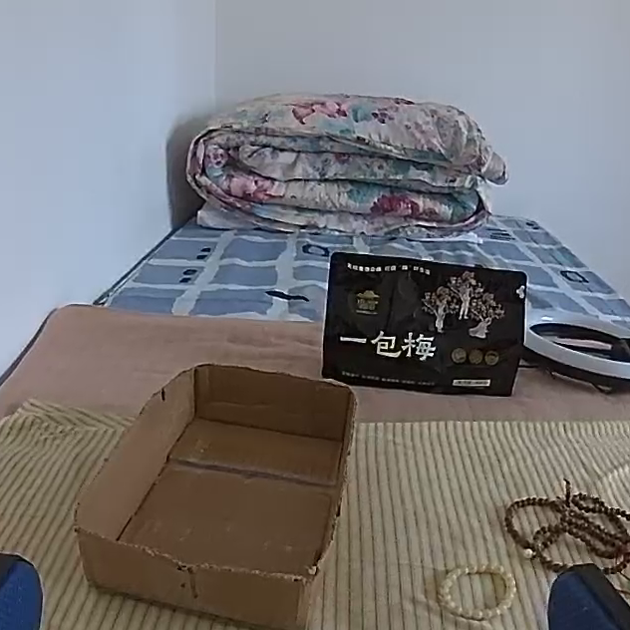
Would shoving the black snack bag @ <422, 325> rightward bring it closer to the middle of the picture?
No
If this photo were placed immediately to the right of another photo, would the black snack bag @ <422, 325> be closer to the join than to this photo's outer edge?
No
